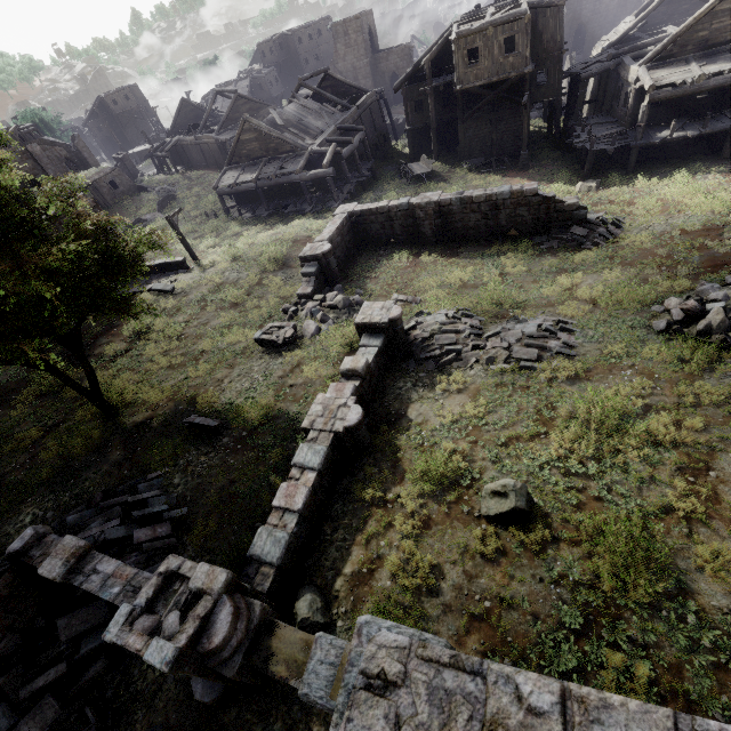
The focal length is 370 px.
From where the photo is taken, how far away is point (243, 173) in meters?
30.5

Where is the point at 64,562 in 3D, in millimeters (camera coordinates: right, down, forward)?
(-6021, 3942, 7312)

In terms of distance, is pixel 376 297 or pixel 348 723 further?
pixel 376 297

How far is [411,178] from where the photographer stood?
2991 centimetres

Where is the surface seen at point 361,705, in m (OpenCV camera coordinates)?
(-0.03, 2.24, 2.41)

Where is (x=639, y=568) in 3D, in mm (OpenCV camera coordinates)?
(4695, 3480, 6273)

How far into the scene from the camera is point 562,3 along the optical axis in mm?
23984

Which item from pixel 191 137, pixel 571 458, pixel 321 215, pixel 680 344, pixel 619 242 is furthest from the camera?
pixel 191 137

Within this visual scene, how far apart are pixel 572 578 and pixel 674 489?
9.37 feet

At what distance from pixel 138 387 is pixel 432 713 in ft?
53.5

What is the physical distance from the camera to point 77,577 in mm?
7242

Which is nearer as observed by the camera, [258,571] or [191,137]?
[258,571]

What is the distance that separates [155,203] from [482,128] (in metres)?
31.2

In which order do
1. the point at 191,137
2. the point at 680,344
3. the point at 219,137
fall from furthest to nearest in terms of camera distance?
the point at 191,137, the point at 219,137, the point at 680,344

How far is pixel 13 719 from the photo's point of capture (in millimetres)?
7238

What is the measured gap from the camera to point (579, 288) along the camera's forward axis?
14570mm

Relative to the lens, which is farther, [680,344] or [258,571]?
[680,344]

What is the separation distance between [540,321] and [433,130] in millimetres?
25472

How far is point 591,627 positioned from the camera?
5.95 meters

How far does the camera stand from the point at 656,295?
504 inches

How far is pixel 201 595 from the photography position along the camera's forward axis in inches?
235

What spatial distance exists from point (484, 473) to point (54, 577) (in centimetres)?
931

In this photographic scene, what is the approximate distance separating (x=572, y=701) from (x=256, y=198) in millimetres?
36814
